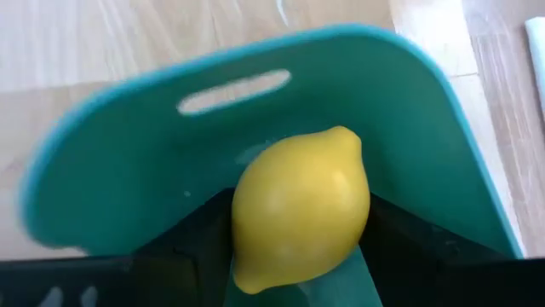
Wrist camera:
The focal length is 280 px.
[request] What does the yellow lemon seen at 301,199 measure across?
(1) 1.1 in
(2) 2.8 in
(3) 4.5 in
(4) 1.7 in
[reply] (4) 1.7 in
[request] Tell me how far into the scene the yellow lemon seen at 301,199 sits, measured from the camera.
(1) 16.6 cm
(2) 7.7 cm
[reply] (2) 7.7 cm
